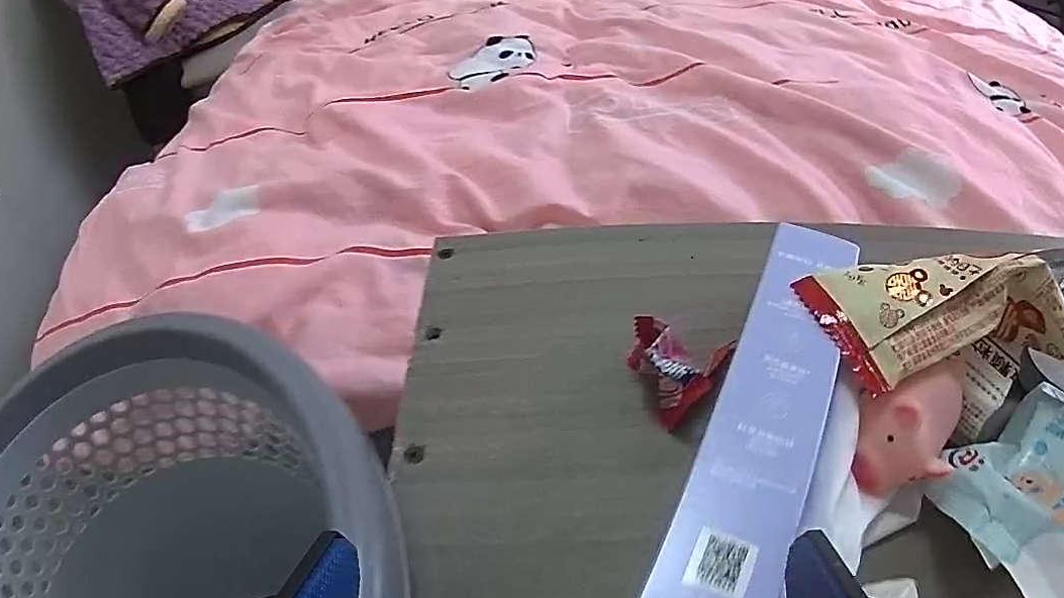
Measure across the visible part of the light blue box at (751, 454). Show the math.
Physical span: about 3.1 cm
Edges: (703, 436), (811, 477)
Span in pixels = sqrt((811 - 703)^2 + (477 - 436)^2) = 116 px
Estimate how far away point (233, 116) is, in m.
0.589
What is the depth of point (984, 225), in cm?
37.3
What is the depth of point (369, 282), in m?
0.395
